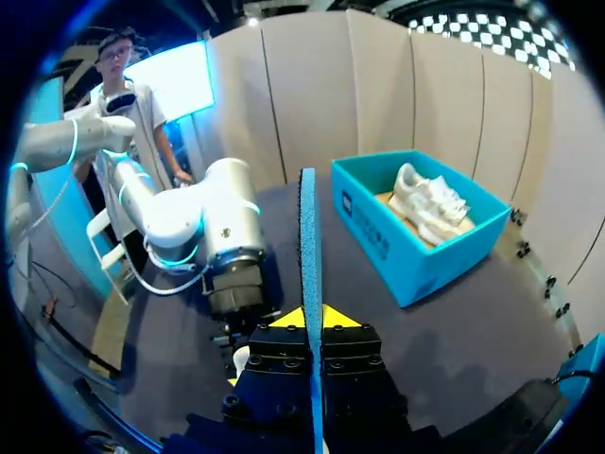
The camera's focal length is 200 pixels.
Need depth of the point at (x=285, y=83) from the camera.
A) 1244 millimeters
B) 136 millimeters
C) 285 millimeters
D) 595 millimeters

A) 1244 millimeters

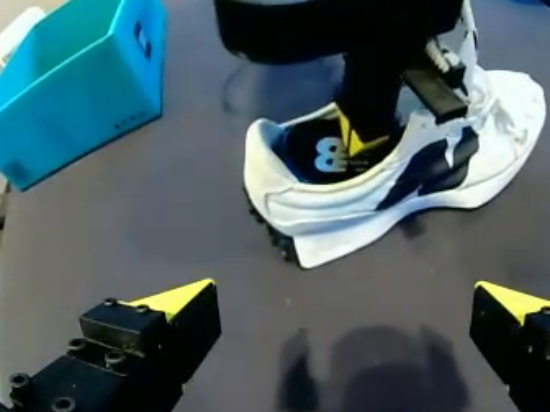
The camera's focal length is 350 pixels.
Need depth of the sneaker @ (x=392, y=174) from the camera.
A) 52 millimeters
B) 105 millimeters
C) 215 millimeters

C) 215 millimeters

